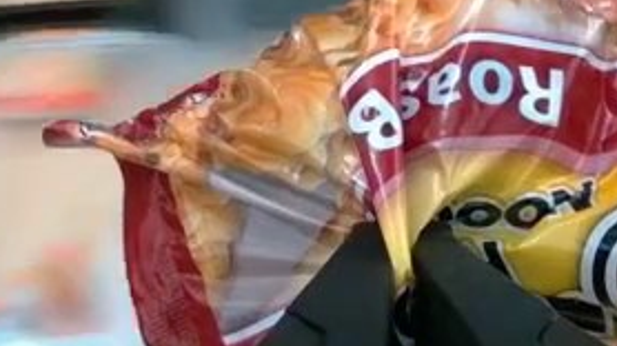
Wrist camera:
For my depth test, please say which of the spot at pixel (112, 220) and the spot at pixel (362, 160) is the farther object.
the spot at pixel (112, 220)
What's the distance to the spot at pixel (360, 16) from the camera position?
122 mm
What's the distance from my viewpoint to the spot at pixel (513, 245)?
108 mm
From the camera, how far is the spot at pixel (405, 231)?
98 mm
What's the camera's distance to the spot at pixel (276, 105)?
116 mm
What's the camera's distance to the spot at pixel (263, 140)?
115 mm
